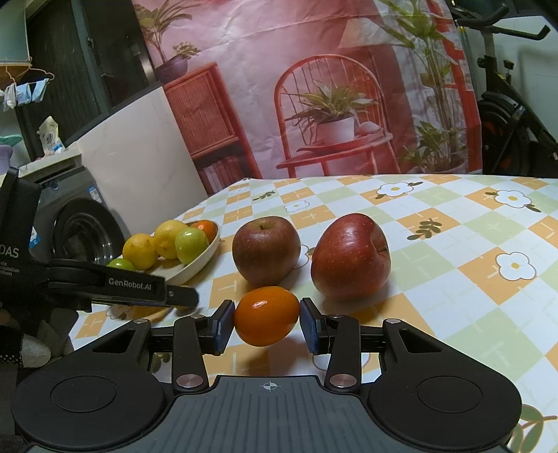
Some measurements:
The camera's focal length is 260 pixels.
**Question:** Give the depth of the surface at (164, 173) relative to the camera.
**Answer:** 119.2 cm

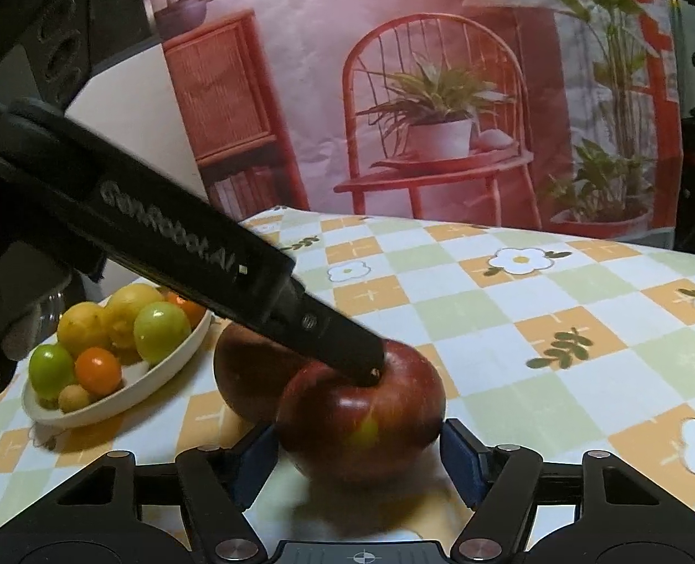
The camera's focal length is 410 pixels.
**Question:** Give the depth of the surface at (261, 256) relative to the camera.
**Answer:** 9.3 cm

